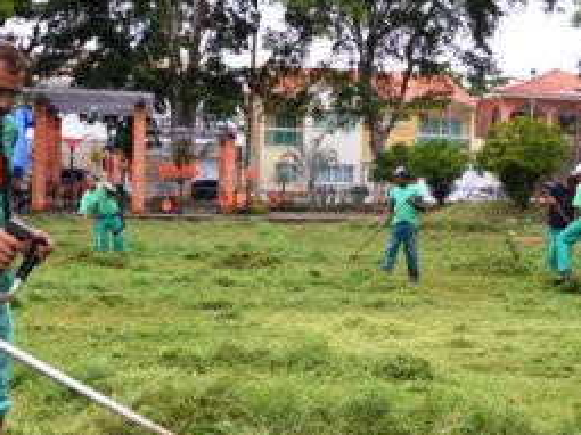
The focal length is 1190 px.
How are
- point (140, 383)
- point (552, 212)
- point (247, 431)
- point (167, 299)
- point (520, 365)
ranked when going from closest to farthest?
point (247, 431) → point (140, 383) → point (520, 365) → point (167, 299) → point (552, 212)

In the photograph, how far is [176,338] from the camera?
27.0 feet

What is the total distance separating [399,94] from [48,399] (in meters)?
32.8

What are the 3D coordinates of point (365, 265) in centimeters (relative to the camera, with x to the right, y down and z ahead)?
(99, 63, 1573)

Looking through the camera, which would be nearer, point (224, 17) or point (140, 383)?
point (140, 383)

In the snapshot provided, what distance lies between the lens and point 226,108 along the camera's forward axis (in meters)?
36.2

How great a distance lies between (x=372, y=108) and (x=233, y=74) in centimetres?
472

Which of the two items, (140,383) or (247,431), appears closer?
(247,431)

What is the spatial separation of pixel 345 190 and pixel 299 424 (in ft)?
123

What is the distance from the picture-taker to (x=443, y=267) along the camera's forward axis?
15898mm

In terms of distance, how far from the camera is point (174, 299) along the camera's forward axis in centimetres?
1076

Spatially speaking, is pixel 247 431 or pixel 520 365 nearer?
pixel 247 431

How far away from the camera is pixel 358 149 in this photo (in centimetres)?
5677

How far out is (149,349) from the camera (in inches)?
300

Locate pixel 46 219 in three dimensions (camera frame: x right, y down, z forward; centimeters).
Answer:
(-567, 6, 2778)

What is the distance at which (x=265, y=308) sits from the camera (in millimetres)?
10492

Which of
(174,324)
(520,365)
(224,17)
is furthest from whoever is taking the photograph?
(224,17)

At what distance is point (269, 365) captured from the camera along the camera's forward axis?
6741mm

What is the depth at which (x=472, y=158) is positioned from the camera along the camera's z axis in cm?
3336

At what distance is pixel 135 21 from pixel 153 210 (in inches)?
225

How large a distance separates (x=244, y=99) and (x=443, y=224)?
11.6 meters

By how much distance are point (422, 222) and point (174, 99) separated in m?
9.96

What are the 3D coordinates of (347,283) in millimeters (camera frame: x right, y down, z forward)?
(617, 717, 12908)
